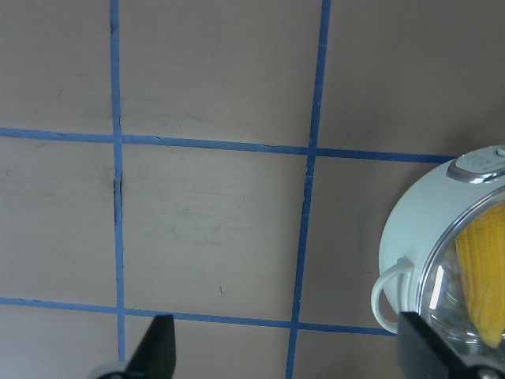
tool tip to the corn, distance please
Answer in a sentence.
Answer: The corn lies roughly 299 mm from the fingertips.
